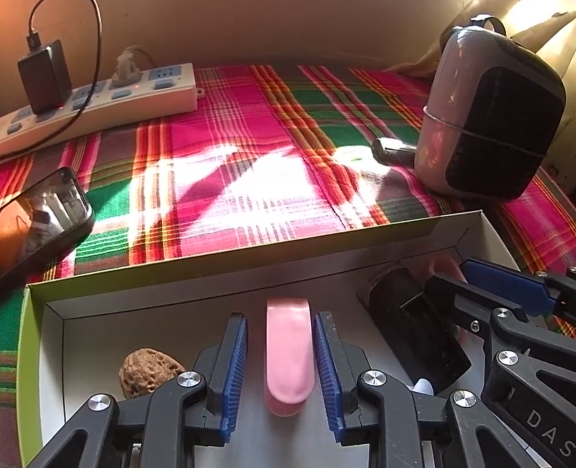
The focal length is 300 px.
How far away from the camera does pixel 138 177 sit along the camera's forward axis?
0.615 feet

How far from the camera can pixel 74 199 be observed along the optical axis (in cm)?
15.7

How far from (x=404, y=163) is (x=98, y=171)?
9.52 inches

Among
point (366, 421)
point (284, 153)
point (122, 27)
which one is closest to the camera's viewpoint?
point (366, 421)

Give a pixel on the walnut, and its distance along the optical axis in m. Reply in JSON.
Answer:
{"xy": [149, 372], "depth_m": 0.087}

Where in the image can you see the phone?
(11,244)

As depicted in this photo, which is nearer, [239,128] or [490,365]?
[490,365]

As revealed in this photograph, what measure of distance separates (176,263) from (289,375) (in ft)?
0.20

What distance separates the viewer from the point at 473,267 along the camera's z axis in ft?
0.45

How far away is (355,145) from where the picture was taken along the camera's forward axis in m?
0.24

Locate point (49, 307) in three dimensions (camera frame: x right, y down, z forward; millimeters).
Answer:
(-112, 33, 105)

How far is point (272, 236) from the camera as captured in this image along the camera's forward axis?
167 mm

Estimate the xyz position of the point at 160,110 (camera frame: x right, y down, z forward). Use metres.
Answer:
(-0.113, -0.111, 0.235)

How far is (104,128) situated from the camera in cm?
22.5

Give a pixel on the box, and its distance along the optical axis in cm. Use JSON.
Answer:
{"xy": [45, 303], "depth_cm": 10.1}

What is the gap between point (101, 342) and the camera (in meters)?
0.12

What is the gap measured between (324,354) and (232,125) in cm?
20.6

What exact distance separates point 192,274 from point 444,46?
0.46 m

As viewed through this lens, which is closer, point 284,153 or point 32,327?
point 32,327

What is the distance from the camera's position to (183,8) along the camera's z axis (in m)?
0.28
